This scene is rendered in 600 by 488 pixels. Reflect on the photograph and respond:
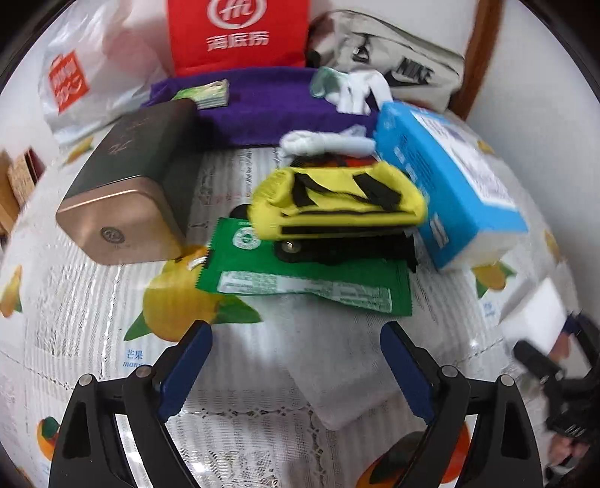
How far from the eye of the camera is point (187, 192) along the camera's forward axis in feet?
0.48

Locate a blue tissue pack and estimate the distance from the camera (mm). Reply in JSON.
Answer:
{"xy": [450, 188], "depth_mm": 118}

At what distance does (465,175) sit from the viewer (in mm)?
119

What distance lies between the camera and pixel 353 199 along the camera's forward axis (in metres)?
0.13

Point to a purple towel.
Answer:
(270, 109)

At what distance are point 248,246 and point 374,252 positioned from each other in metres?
0.08

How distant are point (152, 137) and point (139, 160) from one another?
2.4cm

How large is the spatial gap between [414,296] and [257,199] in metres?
0.11

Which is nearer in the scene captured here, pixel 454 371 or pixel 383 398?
pixel 454 371

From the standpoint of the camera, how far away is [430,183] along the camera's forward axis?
0.453ft

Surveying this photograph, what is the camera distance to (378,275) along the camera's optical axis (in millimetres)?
132

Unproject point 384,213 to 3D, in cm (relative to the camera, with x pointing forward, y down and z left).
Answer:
(11.6, -2.5, -4.8)

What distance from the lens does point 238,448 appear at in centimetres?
8.5

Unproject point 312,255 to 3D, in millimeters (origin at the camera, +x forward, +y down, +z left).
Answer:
(129, -3, -9)

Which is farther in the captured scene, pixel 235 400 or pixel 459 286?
pixel 459 286

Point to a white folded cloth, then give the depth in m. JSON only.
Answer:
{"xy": [338, 375], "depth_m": 0.109}

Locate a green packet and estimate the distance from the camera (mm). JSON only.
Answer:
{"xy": [300, 278], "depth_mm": 125}

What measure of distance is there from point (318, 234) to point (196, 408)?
0.365 feet

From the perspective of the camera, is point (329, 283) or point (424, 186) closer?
point (329, 283)

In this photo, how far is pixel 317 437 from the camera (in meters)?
0.09

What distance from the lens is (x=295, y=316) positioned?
0.12 metres
